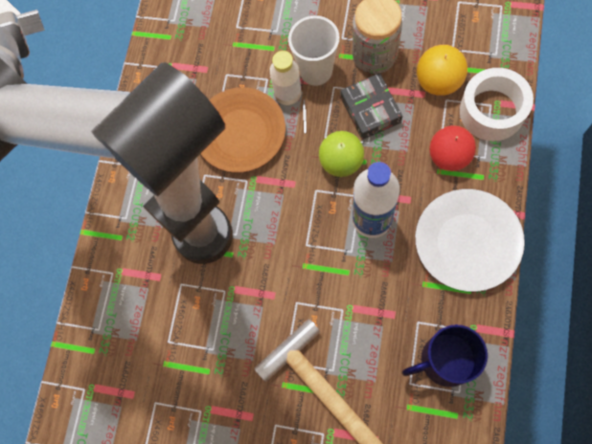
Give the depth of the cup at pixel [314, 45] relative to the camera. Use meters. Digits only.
1.133
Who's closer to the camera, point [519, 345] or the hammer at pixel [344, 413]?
hammer at pixel [344, 413]
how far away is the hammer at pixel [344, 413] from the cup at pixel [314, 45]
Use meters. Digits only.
0.592
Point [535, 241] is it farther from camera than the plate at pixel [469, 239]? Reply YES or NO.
YES
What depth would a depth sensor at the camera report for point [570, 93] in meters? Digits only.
1.967
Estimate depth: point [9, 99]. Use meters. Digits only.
0.592
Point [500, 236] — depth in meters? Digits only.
1.047
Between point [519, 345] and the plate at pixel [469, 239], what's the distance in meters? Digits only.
0.837
